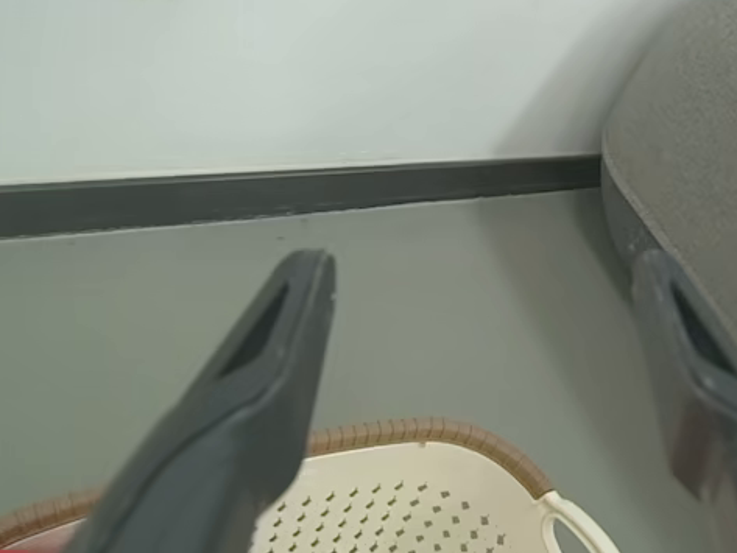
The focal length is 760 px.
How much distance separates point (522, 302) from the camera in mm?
655

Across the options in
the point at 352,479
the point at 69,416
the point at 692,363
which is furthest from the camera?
the point at 69,416

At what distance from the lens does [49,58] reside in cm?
48.9

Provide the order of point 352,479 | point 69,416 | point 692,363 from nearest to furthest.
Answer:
point 692,363
point 352,479
point 69,416

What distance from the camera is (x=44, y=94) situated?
1.668ft

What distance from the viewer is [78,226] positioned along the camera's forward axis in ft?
1.935

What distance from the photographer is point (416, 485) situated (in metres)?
0.414

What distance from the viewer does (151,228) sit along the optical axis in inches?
24.00

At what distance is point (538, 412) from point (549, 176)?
264 mm

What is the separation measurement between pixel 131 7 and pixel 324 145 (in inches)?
7.51

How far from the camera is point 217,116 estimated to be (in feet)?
1.852

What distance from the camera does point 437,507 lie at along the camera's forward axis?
42.7 cm

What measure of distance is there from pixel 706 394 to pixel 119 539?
0.205ft

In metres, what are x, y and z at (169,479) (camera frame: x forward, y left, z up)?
(0.077, 0.019, -0.020)

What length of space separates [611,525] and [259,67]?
419 millimetres

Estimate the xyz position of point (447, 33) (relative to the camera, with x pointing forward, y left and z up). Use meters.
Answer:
(0.566, -0.063, 0.186)

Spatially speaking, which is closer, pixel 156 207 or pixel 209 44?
pixel 209 44

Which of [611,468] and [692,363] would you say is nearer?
[692,363]

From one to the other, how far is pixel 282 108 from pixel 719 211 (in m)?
0.336

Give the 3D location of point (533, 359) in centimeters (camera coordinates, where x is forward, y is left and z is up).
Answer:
(62.0, -14.1, -6.9)

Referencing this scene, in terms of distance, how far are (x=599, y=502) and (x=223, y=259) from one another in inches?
13.46

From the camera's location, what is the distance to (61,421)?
499 millimetres
